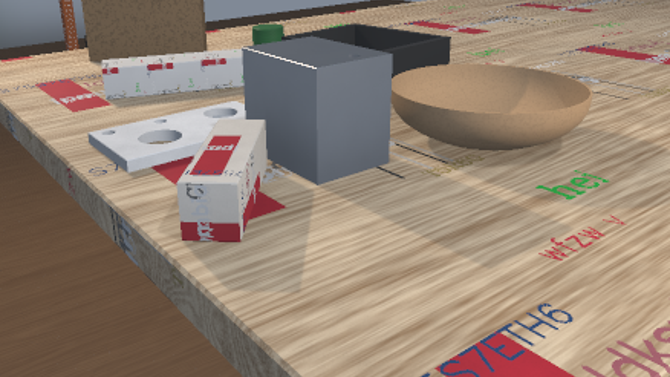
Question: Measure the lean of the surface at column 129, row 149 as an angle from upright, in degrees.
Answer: 90

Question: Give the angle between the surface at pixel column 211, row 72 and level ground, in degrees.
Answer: 90

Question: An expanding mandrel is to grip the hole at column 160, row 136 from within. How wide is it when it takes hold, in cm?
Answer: 3

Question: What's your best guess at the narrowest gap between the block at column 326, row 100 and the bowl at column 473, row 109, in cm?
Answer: 2

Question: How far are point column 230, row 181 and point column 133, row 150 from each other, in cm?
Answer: 15

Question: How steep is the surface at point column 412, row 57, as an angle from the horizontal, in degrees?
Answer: 90

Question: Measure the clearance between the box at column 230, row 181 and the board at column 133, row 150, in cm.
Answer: 3

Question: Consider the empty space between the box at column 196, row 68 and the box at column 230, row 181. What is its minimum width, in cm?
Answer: 21

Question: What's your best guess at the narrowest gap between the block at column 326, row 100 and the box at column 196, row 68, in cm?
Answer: 16

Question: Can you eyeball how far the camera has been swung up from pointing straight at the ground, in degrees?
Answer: 66

